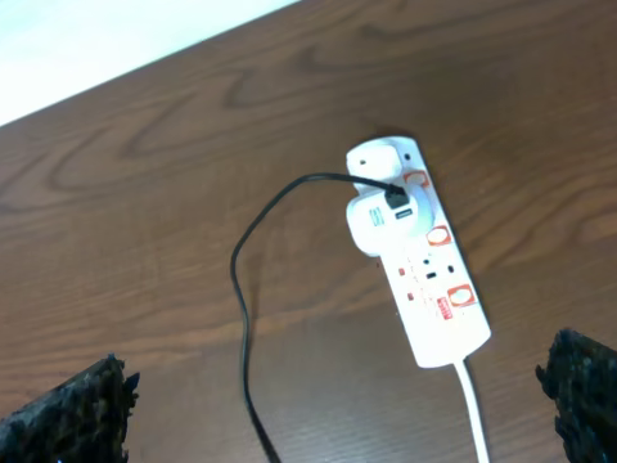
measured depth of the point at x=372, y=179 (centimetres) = 37
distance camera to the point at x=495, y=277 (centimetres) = 36
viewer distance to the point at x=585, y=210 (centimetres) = 35
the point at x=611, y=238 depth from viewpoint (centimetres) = 34
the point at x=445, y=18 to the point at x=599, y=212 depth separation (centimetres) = 7
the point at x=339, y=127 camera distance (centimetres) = 43
